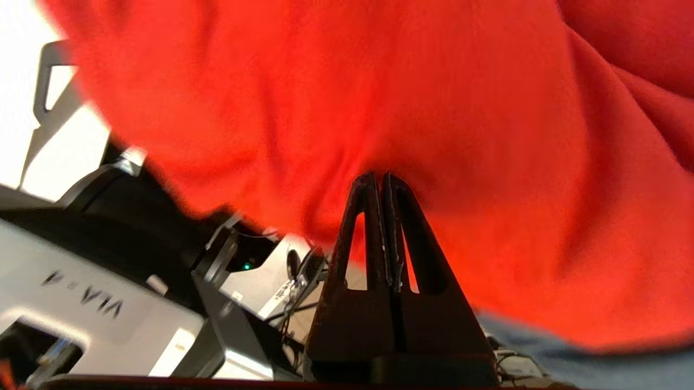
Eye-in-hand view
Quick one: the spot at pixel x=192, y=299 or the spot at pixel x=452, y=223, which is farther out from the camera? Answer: spot at pixel x=192, y=299
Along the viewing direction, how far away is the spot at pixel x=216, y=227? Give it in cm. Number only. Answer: 43.7
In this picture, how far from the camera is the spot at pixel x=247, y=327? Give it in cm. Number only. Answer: 34.8
